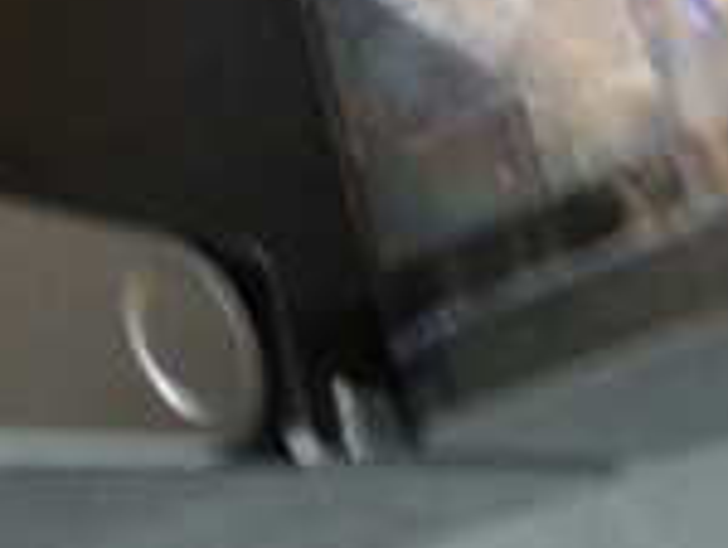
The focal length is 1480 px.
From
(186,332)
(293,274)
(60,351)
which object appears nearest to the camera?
(60,351)

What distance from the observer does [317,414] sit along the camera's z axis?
0.734 feet

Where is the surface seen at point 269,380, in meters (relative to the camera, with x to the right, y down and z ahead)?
(-0.014, 0.016, 0.218)

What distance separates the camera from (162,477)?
20.4cm

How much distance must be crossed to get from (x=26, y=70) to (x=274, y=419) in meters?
0.060

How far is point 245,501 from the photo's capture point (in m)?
0.237

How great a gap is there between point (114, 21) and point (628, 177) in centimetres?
7.8

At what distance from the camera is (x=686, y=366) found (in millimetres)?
222

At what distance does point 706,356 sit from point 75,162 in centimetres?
9.5

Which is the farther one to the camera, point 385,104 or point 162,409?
point 385,104

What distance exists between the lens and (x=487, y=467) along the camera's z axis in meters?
0.268

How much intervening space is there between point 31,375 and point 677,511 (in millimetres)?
278

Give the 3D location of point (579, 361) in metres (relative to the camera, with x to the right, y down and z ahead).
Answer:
(0.031, 0.013, 0.214)

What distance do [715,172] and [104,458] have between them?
93 mm

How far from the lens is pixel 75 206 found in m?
0.196

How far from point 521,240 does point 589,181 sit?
0.045 ft

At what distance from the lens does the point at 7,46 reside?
0.646 ft

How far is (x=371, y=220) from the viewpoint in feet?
0.800

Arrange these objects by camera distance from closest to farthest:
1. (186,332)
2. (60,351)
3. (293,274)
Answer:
(60,351) → (186,332) → (293,274)

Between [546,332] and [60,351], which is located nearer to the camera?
[60,351]

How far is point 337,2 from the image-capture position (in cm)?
25.7

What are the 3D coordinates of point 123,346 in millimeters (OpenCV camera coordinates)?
(-31, 9, 193)

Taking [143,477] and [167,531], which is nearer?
[143,477]
